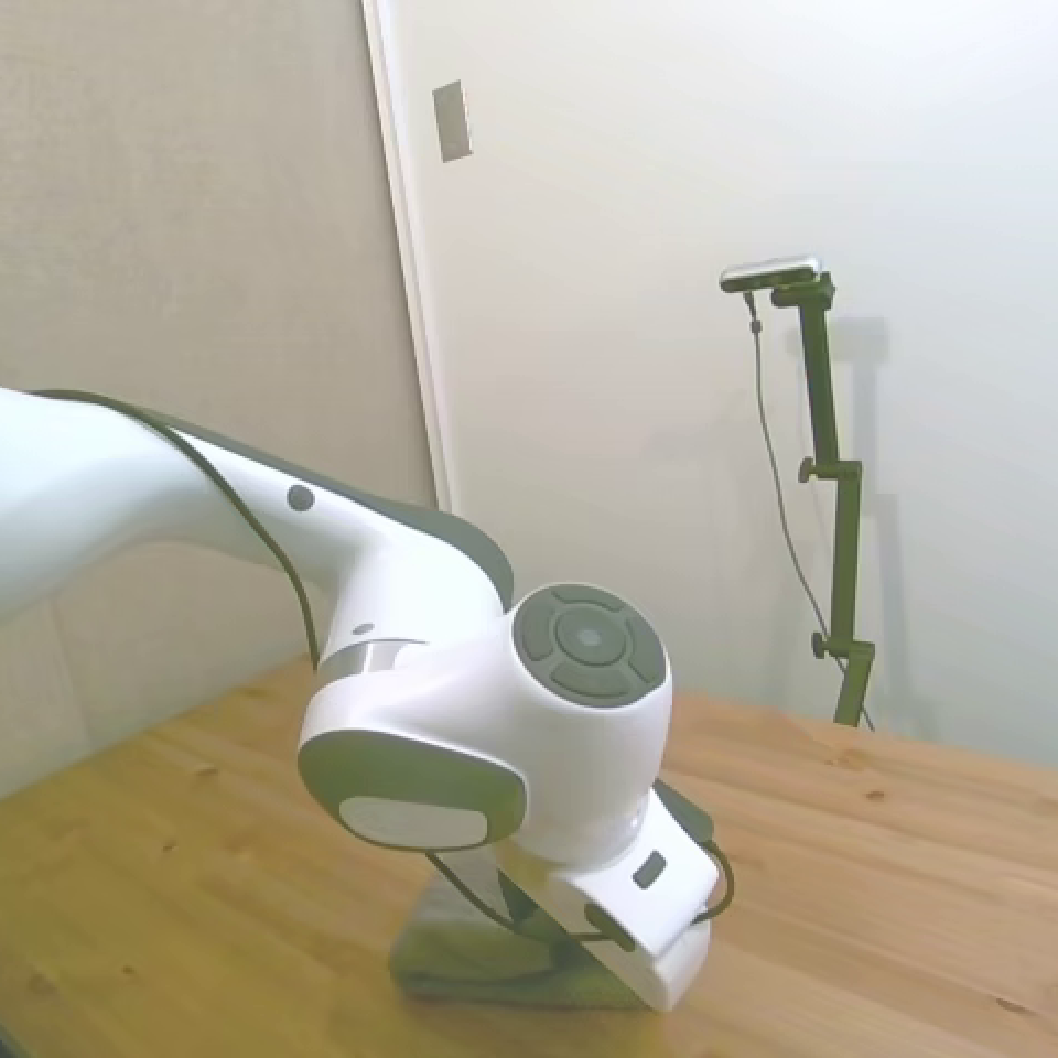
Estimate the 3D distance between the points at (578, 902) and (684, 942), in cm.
6.3
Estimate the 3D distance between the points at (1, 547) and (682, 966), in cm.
38.9
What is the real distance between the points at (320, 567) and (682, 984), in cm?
30.0
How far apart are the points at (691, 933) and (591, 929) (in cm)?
6.4
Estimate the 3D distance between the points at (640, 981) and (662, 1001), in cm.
1.8
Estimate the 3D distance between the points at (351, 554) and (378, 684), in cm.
9.4
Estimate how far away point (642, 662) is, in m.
0.378
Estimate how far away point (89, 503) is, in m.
0.359
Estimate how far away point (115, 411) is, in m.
0.399
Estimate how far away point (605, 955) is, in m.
0.511
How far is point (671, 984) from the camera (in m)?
0.459
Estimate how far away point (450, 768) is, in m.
0.382
